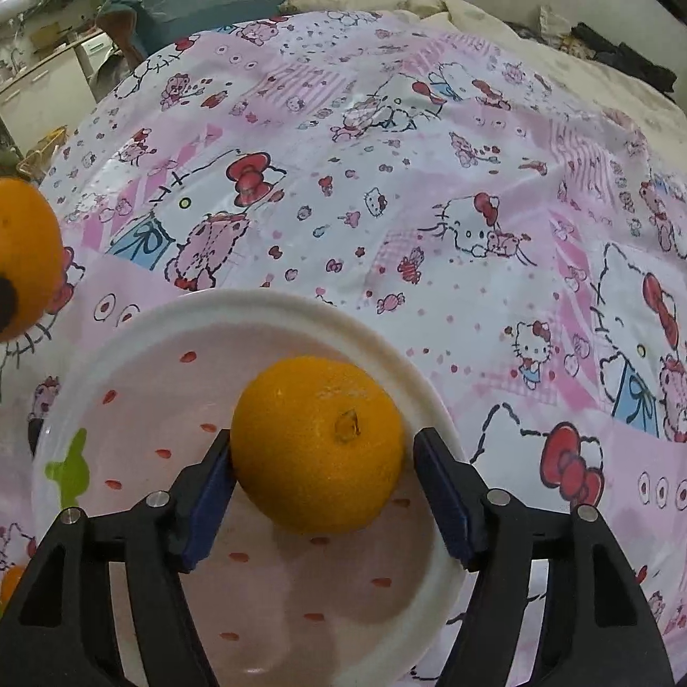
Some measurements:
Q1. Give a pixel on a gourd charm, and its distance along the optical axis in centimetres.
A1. I don't see any gourd charm in this image.

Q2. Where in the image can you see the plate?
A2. <288, 311>

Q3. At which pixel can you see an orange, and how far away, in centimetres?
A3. <317, 444>, 9.1 cm

